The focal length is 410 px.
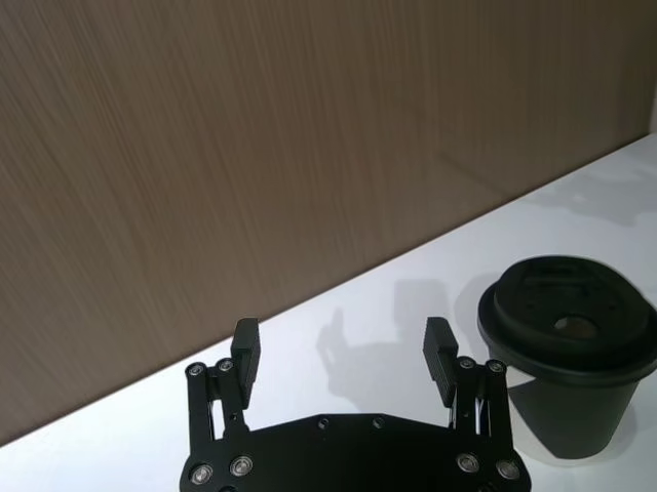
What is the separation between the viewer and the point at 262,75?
0.334 m

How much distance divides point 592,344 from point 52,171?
0.356 metres

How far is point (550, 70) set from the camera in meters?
0.485

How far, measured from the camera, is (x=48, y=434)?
330mm

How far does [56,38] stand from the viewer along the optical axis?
26.3 cm

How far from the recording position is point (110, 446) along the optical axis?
0.308m

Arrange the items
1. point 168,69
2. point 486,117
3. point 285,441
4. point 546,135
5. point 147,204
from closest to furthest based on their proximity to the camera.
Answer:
point 285,441 → point 168,69 → point 147,204 → point 486,117 → point 546,135

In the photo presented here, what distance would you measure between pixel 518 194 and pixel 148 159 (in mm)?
465

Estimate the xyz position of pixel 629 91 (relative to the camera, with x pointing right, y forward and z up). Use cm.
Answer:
(43.1, 57.0, 22.3)

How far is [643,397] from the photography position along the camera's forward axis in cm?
26.2

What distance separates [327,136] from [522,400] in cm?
27.0

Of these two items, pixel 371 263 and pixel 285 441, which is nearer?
pixel 285 441

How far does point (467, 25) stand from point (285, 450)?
0.434 m

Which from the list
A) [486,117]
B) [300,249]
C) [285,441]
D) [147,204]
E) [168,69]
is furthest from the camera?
[486,117]

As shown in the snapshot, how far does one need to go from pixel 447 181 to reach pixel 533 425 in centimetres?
30.0

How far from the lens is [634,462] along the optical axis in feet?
0.757

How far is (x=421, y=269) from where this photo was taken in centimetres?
42.9

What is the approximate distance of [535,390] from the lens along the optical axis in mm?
223

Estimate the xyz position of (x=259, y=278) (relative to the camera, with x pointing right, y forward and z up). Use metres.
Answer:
(-0.068, 0.406, -0.030)

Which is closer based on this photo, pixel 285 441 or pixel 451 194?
pixel 285 441

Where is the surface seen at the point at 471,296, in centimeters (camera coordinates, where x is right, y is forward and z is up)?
(13.5, 37.6, -4.6)

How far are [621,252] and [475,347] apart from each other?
190 mm

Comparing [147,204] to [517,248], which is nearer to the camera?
[147,204]
